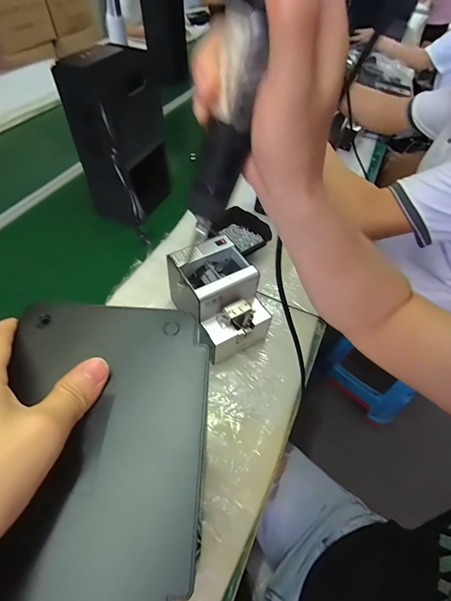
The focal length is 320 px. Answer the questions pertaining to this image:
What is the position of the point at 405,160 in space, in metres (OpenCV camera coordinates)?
(0.661, -0.513, 1.172)

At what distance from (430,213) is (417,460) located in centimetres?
108.0

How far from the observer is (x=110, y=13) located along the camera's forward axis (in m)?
1.459

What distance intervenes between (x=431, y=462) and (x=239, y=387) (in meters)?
1.077

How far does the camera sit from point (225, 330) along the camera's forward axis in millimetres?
565

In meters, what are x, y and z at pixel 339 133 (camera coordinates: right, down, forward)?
(0.373, -0.548, 1.045)

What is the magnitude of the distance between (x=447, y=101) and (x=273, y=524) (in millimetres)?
1016

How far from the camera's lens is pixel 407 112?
2.804ft

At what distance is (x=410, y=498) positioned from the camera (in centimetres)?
121.0

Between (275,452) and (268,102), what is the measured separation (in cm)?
50.2

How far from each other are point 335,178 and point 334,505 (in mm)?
610

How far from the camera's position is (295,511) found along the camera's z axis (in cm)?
56.3

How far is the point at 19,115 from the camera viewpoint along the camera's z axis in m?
1.156

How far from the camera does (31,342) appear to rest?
22.5cm

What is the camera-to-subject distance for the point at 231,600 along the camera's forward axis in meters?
0.412

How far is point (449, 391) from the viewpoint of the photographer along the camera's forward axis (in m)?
0.307

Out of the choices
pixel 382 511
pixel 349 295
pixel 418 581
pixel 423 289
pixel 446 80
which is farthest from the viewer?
pixel 446 80

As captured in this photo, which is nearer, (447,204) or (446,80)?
(447,204)

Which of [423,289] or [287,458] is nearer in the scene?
[287,458]

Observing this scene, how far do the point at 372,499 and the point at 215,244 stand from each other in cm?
122.8

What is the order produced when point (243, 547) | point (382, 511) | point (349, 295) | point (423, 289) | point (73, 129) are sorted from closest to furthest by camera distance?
point (349, 295), point (243, 547), point (73, 129), point (423, 289), point (382, 511)

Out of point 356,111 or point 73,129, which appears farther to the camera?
point 356,111

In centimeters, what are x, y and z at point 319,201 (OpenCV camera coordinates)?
(6.6, -7.0, 22.5)
